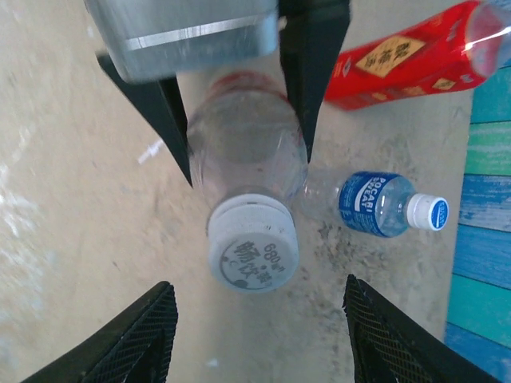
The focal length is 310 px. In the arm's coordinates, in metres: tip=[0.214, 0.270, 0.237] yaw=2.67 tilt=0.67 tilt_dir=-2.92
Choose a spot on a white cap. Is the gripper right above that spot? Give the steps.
White cap: pixel (253, 243)
Going straight down, the gripper lands at: (247, 287)
Error right in the picture ~ 0.000 m
Error up in the picture ~ 0.016 m
Picture right, in the arm's axes = (cos(yaw), sin(yaw)) = (cos(2.67), sin(2.67)) = (-0.891, 0.454)
Picture up, in the arm's axes = (-sin(yaw), cos(yaw)) = (-0.454, -0.891)
Move = error right * picture right + error up * picture up = 0.000 * (-0.891, 0.454) + 0.016 * (-0.454, -0.891) = (-0.007, -0.014) m
Target = tip + move = (0.214, 0.270) + (-0.007, -0.014) = (0.207, 0.256) m
Length of the move = sqrt((-0.007)**2 + (-0.014)**2) = 0.016 m
Lined up (within 0.02 m)? 0.016 < 0.02, so yes
